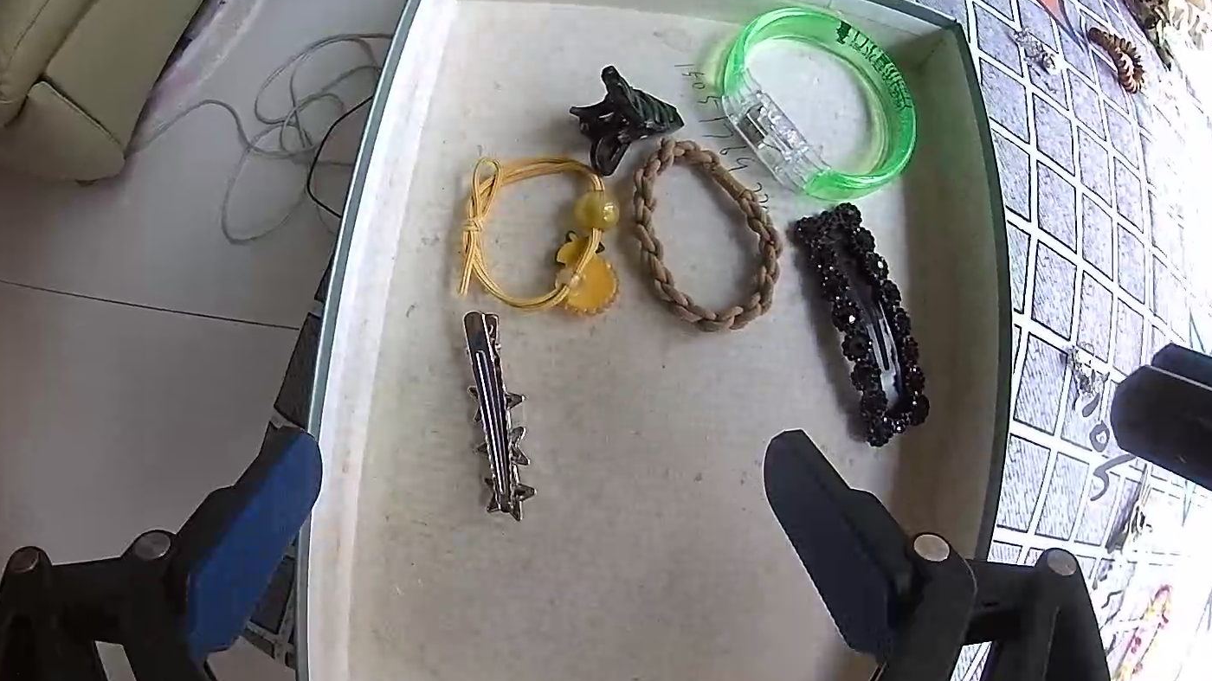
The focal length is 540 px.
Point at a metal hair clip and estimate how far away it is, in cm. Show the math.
Pixel: (498, 420)
Opposite edges: (485, 313), (511, 517)
Size in pixels = sqrt((511 - 485)**2 + (517 - 313)**2) = 206 px
Real size ~ 6.6 cm
Depth = focal length * real size / size in pixels = 540 * 6.6 / 206 = 17.3 cm
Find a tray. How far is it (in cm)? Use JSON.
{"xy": [398, 138], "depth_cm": 17.4}
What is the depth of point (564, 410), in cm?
16.3
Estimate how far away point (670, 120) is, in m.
0.172
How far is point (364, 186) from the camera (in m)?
0.155
